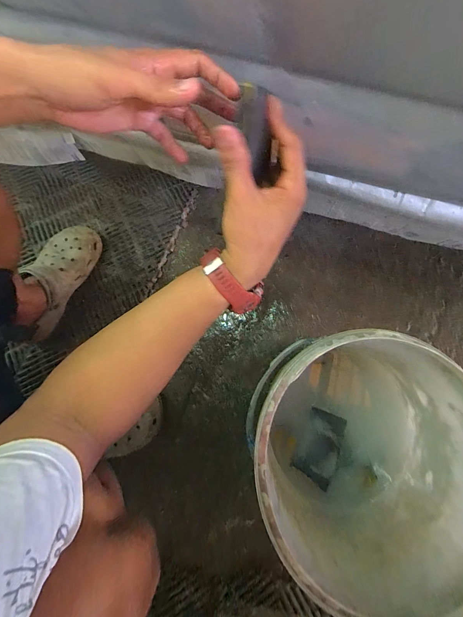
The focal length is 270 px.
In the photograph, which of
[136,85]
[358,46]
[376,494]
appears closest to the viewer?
[136,85]

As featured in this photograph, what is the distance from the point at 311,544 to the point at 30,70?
59.3 cm

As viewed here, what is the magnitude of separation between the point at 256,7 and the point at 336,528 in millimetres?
652

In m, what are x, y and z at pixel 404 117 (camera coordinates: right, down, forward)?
(0.193, -0.214, 0.260)

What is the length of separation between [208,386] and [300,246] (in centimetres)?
41.4

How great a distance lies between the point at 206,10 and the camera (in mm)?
223

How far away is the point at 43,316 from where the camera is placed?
643 mm

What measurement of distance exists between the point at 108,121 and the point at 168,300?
7.31 inches

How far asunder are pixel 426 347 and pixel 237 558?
1.741 ft

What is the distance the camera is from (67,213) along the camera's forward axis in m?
0.726

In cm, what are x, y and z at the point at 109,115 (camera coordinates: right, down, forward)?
(-11.6, -18.6, 25.3)

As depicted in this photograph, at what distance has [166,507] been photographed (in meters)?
0.643

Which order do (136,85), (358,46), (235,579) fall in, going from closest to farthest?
(136,85), (358,46), (235,579)

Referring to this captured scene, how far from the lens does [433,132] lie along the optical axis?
265 mm

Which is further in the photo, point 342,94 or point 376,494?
point 376,494

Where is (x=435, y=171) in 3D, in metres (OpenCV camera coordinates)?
(0.275, -0.185, 0.319)

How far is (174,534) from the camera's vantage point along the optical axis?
61.7 cm

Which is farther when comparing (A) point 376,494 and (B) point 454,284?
(B) point 454,284

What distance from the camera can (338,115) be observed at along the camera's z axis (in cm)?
28.4

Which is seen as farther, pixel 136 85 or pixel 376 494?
pixel 376 494

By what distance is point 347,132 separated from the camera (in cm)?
30.4

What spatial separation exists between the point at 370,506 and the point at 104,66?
657 mm

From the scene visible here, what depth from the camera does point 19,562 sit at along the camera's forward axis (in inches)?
8.28
